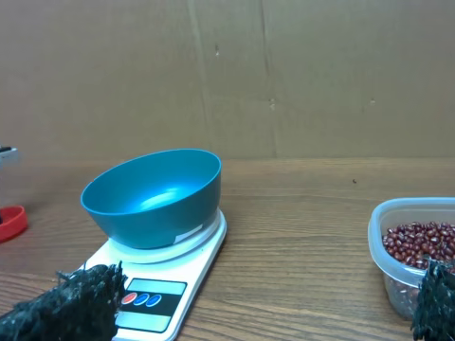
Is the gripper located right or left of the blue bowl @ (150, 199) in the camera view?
Right

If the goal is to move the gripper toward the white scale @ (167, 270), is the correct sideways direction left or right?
Left

